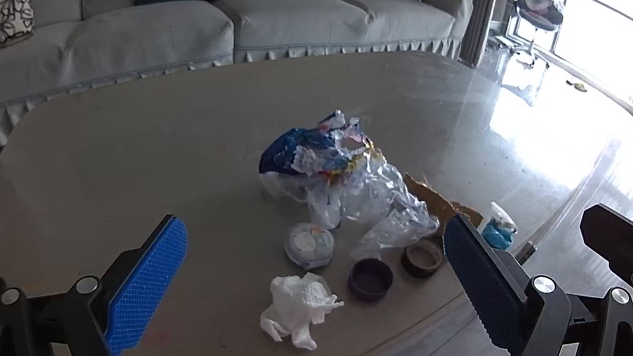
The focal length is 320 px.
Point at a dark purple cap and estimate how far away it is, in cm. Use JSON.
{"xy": [369, 280], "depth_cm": 30.3}
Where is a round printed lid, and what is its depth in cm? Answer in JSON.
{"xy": [309, 245], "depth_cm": 31.8}
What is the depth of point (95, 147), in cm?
43.2
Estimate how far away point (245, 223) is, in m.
0.356
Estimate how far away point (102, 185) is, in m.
0.369
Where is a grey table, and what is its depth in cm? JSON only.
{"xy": [106, 149], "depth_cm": 43.1}
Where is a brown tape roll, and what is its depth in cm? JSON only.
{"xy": [423, 258], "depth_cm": 32.9}
